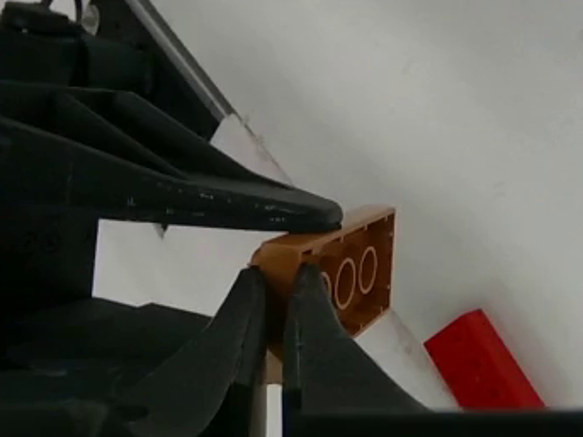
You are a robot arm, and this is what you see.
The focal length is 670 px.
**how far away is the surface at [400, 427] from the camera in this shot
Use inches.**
1.3

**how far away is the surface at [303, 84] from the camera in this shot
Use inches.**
16.9

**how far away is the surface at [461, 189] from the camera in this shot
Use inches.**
14.1

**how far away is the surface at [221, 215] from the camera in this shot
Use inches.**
6.0

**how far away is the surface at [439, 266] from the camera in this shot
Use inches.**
14.5

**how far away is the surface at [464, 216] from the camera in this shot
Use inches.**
14.0

